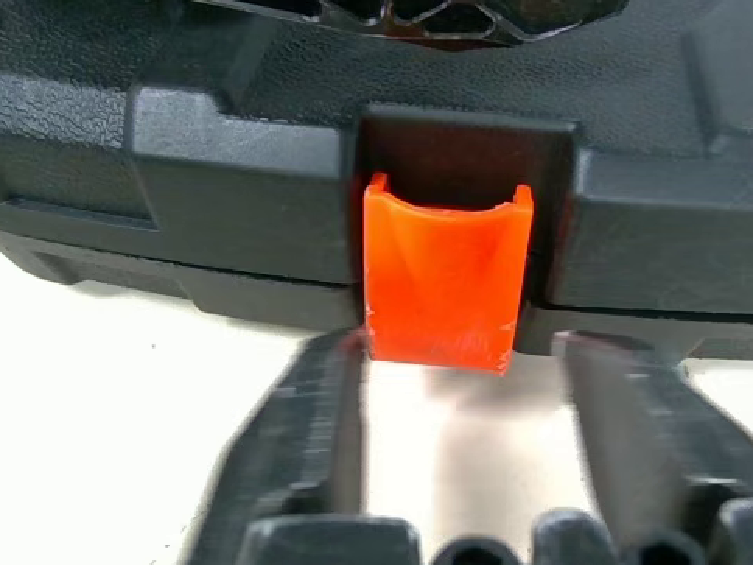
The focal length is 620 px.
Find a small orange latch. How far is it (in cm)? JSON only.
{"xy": [442, 266], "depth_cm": 10.1}
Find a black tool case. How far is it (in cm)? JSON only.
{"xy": [719, 142], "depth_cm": 9.3}
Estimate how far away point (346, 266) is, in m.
0.110
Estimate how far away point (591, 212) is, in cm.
9.2
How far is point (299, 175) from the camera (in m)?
0.095
